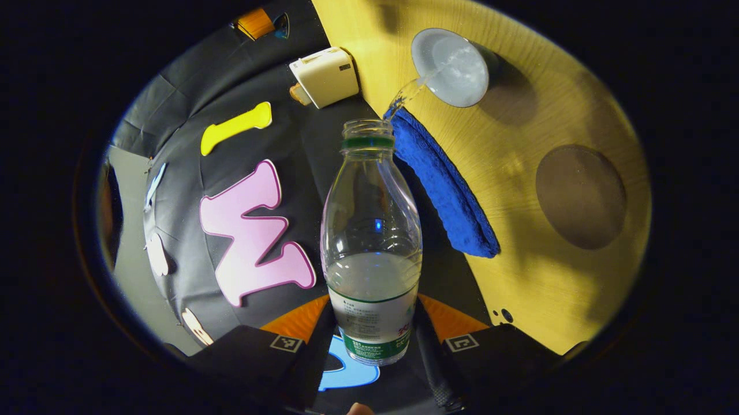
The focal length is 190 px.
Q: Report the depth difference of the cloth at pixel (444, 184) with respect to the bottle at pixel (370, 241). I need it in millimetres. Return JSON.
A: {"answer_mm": 184}
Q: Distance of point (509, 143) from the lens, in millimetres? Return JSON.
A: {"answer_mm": 120}
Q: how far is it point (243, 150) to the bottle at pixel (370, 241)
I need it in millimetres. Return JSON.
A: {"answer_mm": 563}
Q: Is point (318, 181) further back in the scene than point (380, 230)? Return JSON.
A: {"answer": true}
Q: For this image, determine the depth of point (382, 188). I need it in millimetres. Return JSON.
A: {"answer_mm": 91}
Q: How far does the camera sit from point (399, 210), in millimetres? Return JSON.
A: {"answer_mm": 92}
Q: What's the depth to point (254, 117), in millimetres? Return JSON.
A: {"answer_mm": 458}
